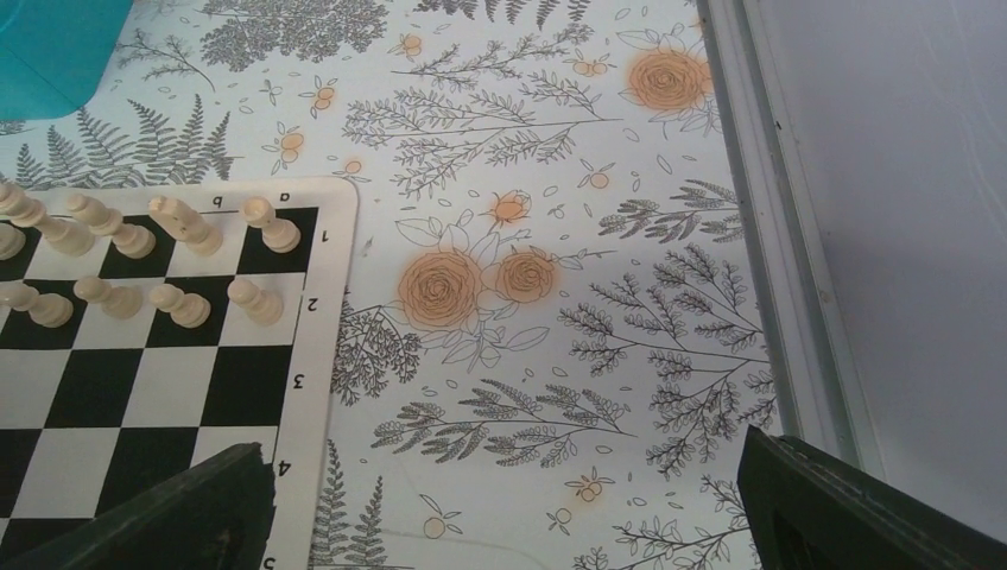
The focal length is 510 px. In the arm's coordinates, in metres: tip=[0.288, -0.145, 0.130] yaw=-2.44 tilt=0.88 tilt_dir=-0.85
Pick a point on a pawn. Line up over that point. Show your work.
Pawn: pixel (260, 302)
Where the gripper would land: (526, 501)
Gap right in the picture ~ -0.119 m
Gap up in the picture ~ 0.082 m
Picture right, in the arm's axes = (cos(yaw), sin(yaw)) = (cos(-2.44), sin(-2.44)) = (-0.764, -0.645)
Picture up, in the arm's axes = (-sin(yaw), cos(yaw)) = (0.645, -0.764)
Move = gap right * picture right + gap up * picture up = -0.119 * (-0.764, -0.645) + 0.082 * (0.645, -0.764) = (0.144, 0.014) m
New position = tip + move = (0.288, -0.145) + (0.144, 0.014) = (0.432, -0.131) m
Length of the move = sqrt(0.144**2 + 0.014**2) = 0.145 m
Lined up before moving (within 0.02 m)? 0.145 >= 0.02, so no
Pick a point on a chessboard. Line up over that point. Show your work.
Chessboard: pixel (134, 392)
Where the gripper would land: (526, 501)
Gap right in the picture ~ -0.180 m
Gap up in the picture ~ 0.045 m
Picture right, in the arm's axes = (cos(yaw), sin(yaw)) = (cos(-2.44), sin(-2.44)) = (-0.764, -0.645)
Picture up, in the arm's axes = (-sin(yaw), cos(yaw)) = (0.645, -0.764)
Move = gap right * picture right + gap up * picture up = -0.180 * (-0.764, -0.645) + 0.045 * (0.645, -0.764) = (0.167, 0.082) m
New position = tip + move = (0.288, -0.145) + (0.167, 0.082) = (0.455, -0.063) m
Length of the move = sqrt(0.167**2 + 0.082**2) = 0.186 m
Lined up before moving (within 0.02 m)? 0.186 >= 0.02, so no
